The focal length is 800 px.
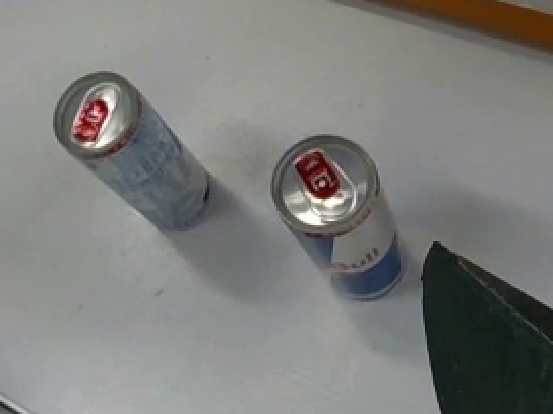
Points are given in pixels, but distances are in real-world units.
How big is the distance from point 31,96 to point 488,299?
562 mm

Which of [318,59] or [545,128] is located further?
[318,59]

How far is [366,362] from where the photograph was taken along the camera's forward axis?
0.487m

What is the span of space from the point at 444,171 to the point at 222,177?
5.83 inches

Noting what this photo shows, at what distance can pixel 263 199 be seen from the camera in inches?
21.26

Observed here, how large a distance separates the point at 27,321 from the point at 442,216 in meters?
0.291

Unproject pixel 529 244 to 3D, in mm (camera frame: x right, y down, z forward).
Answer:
(149, 22, 487)

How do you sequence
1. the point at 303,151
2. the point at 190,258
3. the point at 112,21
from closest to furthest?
1. the point at 303,151
2. the point at 190,258
3. the point at 112,21

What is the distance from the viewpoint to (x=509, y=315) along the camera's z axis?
10.9 cm

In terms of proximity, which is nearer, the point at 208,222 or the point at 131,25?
the point at 208,222

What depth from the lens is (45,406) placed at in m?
0.528

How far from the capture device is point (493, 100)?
523 millimetres

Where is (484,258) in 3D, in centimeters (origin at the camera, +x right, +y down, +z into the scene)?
(12.4, 3.1, 49.1)

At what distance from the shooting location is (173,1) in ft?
2.024

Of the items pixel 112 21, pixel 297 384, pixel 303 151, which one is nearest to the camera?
pixel 303 151

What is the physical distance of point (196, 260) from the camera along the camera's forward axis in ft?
1.760

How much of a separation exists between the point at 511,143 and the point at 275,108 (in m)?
0.159

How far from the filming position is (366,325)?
1.621 ft

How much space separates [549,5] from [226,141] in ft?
0.768

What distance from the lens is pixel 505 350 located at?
0.355 ft

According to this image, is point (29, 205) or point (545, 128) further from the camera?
point (29, 205)

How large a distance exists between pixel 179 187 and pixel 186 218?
3.7 centimetres

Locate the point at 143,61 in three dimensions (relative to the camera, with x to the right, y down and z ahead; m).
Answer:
(-0.103, -0.112, 0.604)
